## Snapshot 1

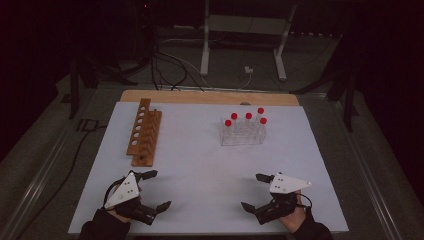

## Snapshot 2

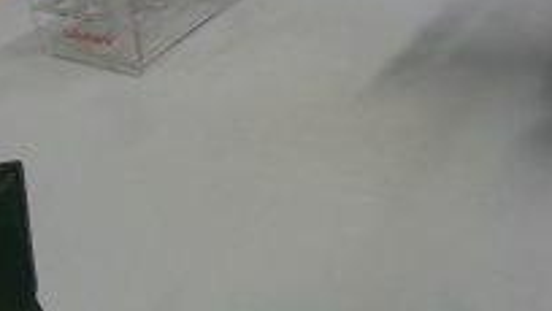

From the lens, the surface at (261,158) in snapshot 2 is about 29cm away.
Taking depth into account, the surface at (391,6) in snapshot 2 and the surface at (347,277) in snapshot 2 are 27cm apart.
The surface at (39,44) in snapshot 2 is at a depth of 39cm.
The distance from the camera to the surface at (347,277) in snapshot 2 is 22cm.
